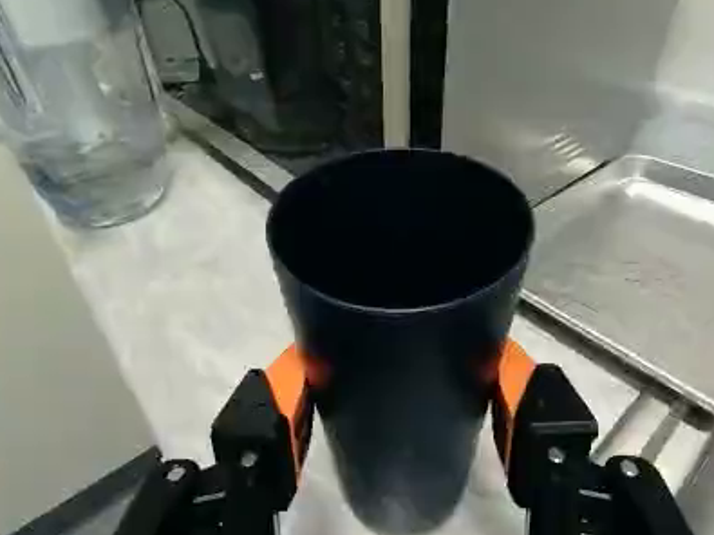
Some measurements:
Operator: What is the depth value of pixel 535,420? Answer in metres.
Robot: About 0.119 m from the camera.
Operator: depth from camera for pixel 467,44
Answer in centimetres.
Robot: I'd say 25.1 cm.
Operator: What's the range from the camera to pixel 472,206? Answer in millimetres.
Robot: Roughly 139 mm from the viewpoint.
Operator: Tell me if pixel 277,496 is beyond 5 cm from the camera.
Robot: Yes
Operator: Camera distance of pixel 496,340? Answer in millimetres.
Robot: Pixel 496,340 sits about 115 mm away.
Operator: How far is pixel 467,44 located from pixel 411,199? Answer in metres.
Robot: My estimate is 0.155 m.
